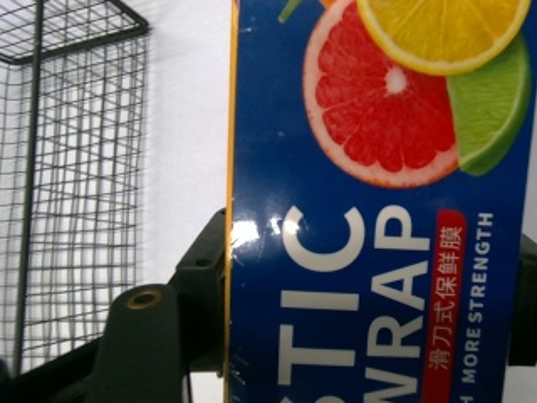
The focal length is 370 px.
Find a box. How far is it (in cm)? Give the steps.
Location: (376, 209)
Endpoints: (227, 197), (524, 204)
Apparent span = √((524 − 227)² + (204 − 197)²) = 297 px
Physical span ≈ 4.6 cm
Depth = focal length × physical span ÷ apparent span = 370 × 4.6 ÷ 297 = 5.7 cm
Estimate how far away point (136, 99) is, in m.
0.268
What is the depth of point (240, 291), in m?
0.058
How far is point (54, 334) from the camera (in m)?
0.265
